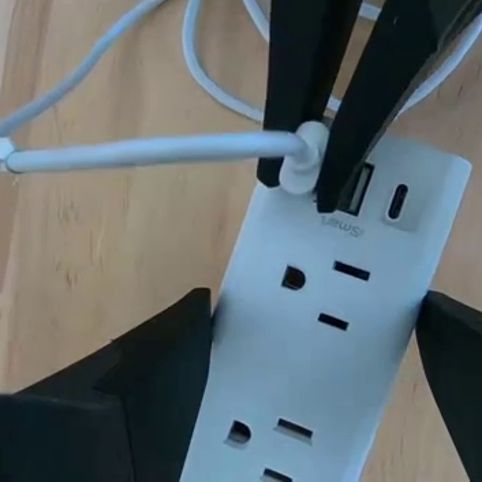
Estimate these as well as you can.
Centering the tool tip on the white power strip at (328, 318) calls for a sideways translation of 3 mm right.
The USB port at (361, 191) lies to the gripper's right.
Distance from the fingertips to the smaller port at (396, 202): 35 mm.
